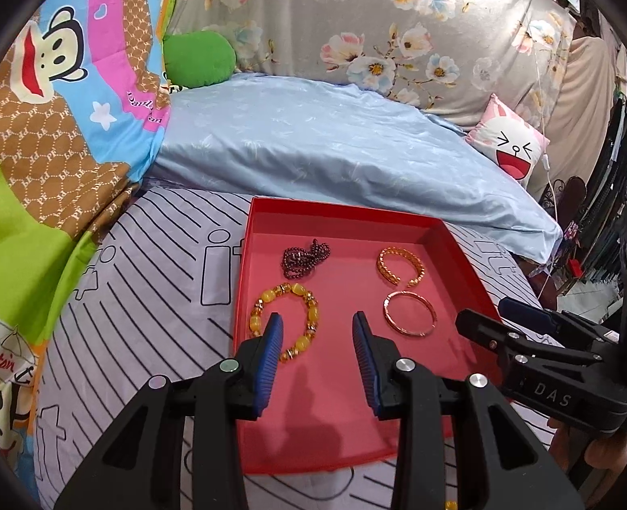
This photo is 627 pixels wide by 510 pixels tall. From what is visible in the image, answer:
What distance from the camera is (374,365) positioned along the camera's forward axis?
0.259ft

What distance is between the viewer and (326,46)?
76.3 centimetres

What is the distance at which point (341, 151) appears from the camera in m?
0.41

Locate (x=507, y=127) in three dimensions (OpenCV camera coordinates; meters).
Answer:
(0.867, -0.570, 0.739)

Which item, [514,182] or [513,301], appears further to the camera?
[514,182]

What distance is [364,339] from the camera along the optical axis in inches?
3.77

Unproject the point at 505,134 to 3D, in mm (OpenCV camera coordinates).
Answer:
(847, -533, 750)

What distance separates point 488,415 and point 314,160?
1.295 ft

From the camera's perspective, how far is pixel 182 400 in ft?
0.20

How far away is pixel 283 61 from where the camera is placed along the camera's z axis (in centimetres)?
81.8

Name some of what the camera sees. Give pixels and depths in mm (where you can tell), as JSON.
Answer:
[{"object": "yellow bead bracelet", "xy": [312, 310]}, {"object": "light blue quilt", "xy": [316, 136], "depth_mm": 435}, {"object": "thin rose-gold bangle", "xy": [411, 314]}, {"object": "dark bead necklace", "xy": [304, 253]}, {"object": "gold open cuff", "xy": [400, 266], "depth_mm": 281}, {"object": "green cushion", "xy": [197, 58], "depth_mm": 610}]

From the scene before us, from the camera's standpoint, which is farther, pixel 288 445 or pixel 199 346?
pixel 199 346

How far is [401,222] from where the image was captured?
28.6 cm

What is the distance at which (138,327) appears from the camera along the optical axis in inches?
6.69

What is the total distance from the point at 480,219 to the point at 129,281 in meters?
0.63

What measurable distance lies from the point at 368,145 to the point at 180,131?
372mm

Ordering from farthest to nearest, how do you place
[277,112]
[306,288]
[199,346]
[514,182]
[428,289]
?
[514,182], [277,112], [428,289], [306,288], [199,346]

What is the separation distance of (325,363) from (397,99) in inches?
47.27
